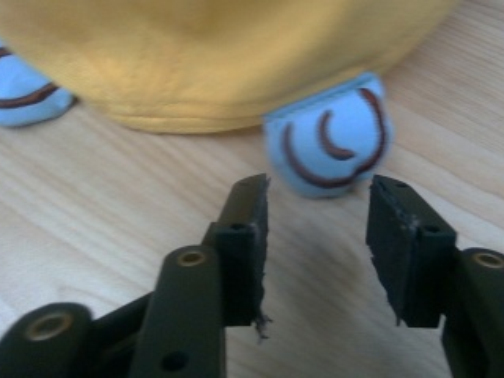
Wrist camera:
> If a level laser beam moves upward across the image from its bottom, which of the yellow hat or the blue ear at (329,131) does it cross first?
The blue ear
> If the blue ear is pushed straight away from the yellow hat, which way does the blue ear slide in the image, right or left?
Right
> Compared with the blue ear, which side edge of the frame is the yellow hat closer to, left or right?
Left
